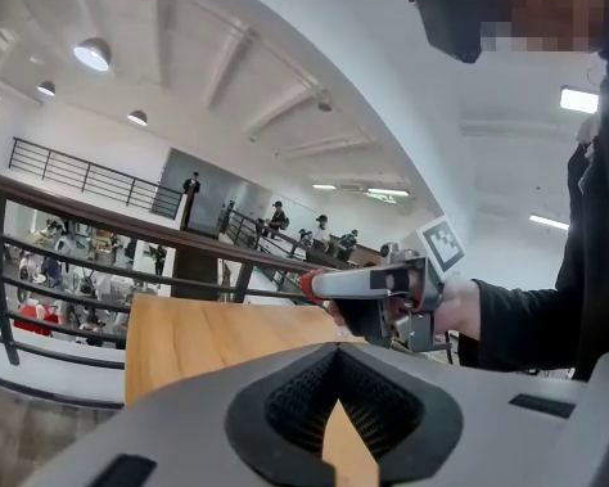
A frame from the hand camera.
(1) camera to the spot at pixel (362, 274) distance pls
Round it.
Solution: I'd say 18 centimeters.
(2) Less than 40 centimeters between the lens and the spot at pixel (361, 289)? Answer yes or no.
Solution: yes
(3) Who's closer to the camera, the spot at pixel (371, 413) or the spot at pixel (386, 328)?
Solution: The closer one is the spot at pixel (371, 413).
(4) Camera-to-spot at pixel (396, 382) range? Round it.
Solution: About 6 centimeters.
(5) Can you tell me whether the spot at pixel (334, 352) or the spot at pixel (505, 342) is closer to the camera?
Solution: Going with the spot at pixel (334, 352).
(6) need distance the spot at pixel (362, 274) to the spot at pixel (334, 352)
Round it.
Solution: They're about 10 centimeters apart.
